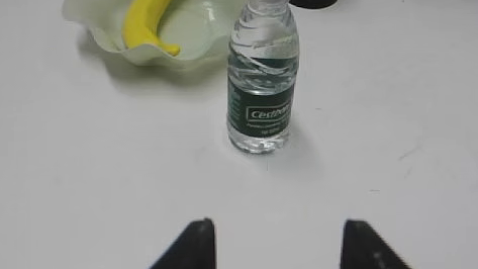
Is 400 millimetres more than the distance from the fingertips to the bottle?
yes

